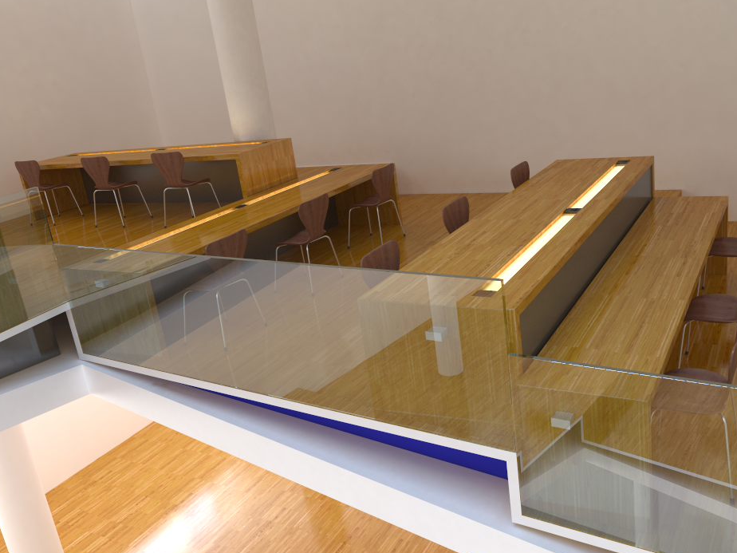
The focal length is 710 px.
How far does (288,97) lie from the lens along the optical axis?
28.5ft

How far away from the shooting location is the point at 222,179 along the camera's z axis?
725cm

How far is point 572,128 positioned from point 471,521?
4.93 meters

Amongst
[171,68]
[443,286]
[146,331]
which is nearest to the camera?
[443,286]

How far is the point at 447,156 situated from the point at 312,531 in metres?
4.20

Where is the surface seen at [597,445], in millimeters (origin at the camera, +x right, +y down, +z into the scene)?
(891, 656, 2742)

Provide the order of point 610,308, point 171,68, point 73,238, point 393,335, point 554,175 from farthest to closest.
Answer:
point 171,68 → point 73,238 → point 554,175 → point 610,308 → point 393,335

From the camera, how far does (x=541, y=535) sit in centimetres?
307

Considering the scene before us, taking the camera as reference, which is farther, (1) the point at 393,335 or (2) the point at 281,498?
(2) the point at 281,498

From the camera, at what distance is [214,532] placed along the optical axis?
24.7 ft

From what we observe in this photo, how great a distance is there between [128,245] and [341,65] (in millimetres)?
4096

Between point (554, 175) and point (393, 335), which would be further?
point (554, 175)

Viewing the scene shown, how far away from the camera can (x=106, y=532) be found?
7.80 meters

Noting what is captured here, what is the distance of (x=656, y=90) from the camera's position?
6.55m

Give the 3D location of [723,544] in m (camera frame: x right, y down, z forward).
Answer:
(1.30, 0.98, 2.58)

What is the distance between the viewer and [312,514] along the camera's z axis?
7344 millimetres

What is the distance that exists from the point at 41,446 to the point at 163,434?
1.59m

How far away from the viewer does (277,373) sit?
3.71 m

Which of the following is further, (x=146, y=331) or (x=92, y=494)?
(x=92, y=494)

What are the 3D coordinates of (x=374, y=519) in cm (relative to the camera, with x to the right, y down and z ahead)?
(6, 244, 711)

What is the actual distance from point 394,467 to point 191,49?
7291 mm

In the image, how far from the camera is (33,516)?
6.52 metres

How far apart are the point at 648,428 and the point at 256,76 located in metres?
5.38
